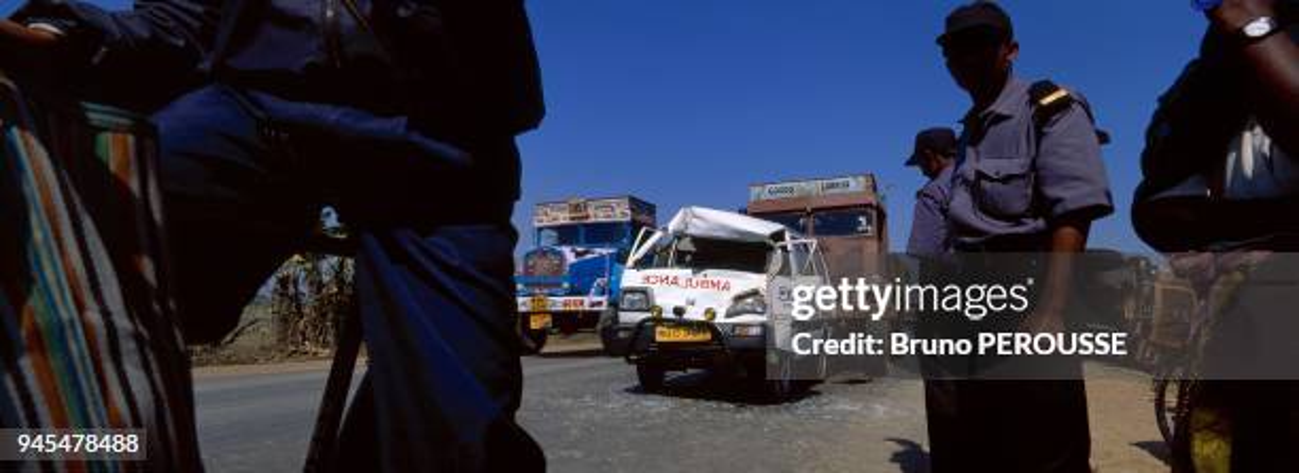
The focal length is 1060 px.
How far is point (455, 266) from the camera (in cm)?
244.4
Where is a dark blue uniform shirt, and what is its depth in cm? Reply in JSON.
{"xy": [1024, 170], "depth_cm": 341.9}
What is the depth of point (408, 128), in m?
2.468
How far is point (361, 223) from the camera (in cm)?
250.0
